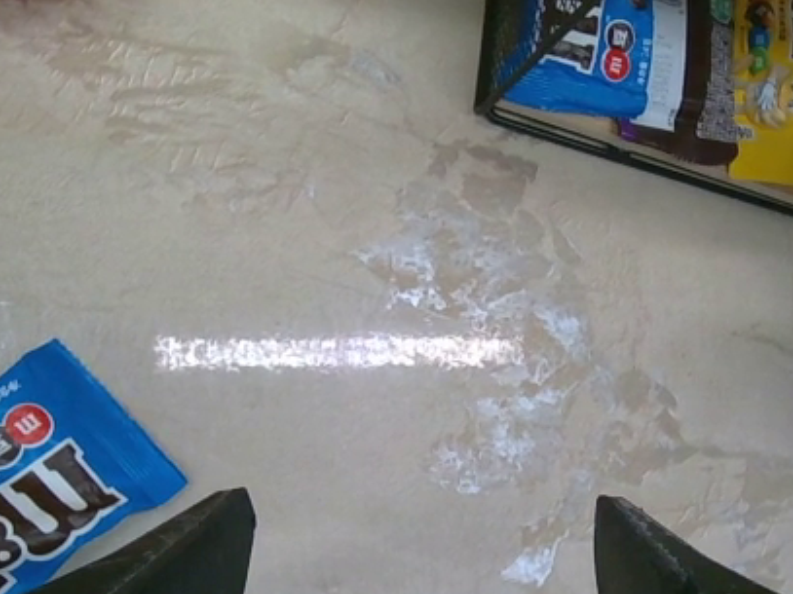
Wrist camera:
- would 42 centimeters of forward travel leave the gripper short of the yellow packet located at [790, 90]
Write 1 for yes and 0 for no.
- 0
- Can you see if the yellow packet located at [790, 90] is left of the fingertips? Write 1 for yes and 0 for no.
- 0
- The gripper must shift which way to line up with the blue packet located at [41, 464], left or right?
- left
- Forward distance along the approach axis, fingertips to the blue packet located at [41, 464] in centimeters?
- 5.9 centimeters
